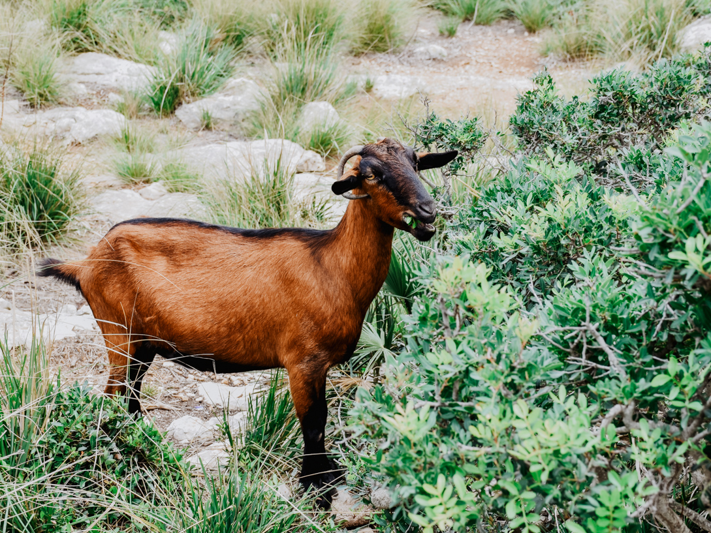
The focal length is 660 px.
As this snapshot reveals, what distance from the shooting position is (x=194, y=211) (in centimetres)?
620

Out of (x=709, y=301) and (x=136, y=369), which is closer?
(x=709, y=301)

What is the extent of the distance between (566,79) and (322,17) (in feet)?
11.8

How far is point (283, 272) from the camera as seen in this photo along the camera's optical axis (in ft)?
10.8

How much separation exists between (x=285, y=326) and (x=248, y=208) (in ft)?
8.79

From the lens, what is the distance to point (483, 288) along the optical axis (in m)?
1.90

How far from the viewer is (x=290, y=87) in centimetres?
822

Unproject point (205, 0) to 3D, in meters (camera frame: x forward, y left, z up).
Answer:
(9.86, 2.22, 3.96)

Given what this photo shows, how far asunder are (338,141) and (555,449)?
20.5 feet

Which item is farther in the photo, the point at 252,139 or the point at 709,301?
the point at 252,139

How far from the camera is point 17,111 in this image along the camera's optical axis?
8.16 m

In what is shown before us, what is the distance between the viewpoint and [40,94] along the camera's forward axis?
8.44 metres

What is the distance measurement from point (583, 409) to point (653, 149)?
121 inches

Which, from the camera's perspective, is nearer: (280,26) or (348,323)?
(348,323)

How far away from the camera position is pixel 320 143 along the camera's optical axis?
749cm

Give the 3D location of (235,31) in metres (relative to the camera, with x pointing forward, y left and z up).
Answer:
(9.83, 1.78, 3.48)

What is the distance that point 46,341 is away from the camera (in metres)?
4.43

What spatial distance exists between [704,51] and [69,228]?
544 cm

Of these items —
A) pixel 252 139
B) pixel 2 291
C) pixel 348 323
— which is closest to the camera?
pixel 348 323

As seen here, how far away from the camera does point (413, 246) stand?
4.40m

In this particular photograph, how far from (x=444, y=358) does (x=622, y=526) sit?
0.58 m

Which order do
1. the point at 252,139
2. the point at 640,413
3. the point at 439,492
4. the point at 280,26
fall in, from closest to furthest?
the point at 439,492 < the point at 640,413 < the point at 252,139 < the point at 280,26

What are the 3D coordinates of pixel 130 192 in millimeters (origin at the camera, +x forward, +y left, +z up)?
(6804, 2312, 757)
